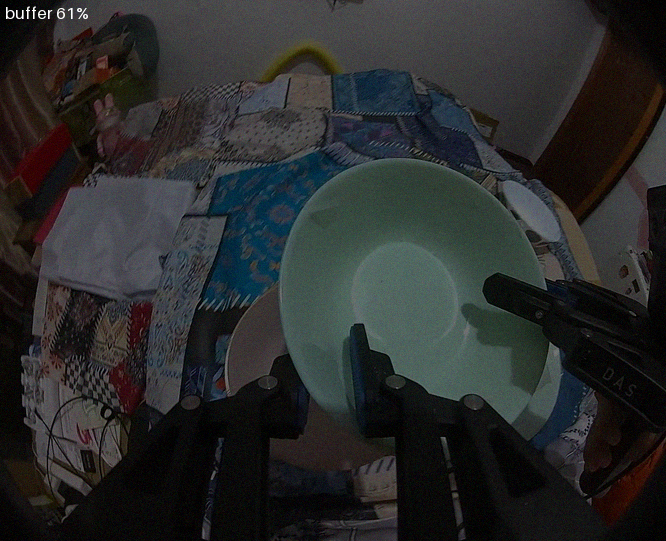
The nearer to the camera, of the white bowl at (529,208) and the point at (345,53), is the white bowl at (529,208).
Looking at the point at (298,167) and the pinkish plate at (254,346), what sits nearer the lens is the pinkish plate at (254,346).
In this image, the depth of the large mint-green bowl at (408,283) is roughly 0.149 m.
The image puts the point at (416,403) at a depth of 0.065 m.
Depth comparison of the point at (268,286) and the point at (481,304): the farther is the point at (268,286).
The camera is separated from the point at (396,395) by 0.070 m.
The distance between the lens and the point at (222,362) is 0.215 m.
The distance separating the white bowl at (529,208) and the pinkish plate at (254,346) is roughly 0.513 m.
